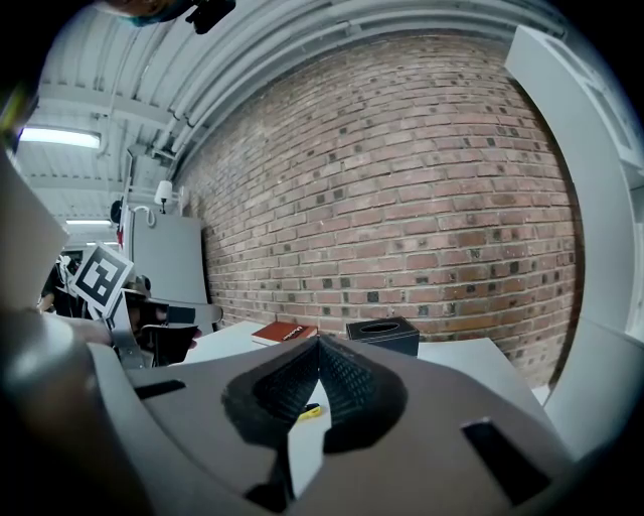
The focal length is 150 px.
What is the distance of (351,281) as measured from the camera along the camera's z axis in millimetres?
560

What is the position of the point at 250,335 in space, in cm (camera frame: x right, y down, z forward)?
(-34.9, 36.1, 65.6)

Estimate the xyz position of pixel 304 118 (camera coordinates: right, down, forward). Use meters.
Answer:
(-0.089, -0.713, 0.600)

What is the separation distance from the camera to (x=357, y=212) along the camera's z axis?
535 millimetres

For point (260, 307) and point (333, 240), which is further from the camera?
point (260, 307)

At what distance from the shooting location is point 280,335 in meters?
0.576

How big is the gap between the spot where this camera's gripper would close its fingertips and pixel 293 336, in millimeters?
523

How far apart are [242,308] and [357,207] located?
2.838 ft

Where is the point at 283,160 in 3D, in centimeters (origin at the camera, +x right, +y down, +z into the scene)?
(-19.3, -49.4, 66.5)

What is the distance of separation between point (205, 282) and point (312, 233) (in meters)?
1.070

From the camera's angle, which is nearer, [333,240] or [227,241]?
[333,240]

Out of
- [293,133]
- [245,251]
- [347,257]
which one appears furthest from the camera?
[245,251]

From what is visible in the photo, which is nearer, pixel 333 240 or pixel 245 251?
pixel 333 240

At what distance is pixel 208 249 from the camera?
1014mm

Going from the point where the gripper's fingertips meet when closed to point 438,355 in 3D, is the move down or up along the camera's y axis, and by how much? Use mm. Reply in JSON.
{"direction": "down", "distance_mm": 231}

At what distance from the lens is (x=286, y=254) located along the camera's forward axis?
2.244 feet

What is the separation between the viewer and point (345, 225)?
0.558 metres

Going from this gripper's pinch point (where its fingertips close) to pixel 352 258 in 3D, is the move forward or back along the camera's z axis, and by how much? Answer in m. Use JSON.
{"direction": "forward", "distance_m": 0.448}

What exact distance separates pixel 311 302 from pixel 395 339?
1.216 feet

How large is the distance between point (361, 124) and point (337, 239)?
1.621 feet

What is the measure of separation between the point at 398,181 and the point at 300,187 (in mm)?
403

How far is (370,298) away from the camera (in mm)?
531

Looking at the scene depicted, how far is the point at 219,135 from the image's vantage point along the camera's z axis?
0.953 m

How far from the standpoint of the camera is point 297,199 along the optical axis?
2.106 feet

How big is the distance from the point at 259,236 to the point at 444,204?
810 millimetres

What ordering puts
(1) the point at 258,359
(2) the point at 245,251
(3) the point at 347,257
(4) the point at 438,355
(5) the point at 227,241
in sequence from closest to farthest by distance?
(1) the point at 258,359 → (4) the point at 438,355 → (3) the point at 347,257 → (2) the point at 245,251 → (5) the point at 227,241

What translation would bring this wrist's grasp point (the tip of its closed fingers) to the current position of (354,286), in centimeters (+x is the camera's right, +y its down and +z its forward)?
(12.8, 4.5, 44.9)
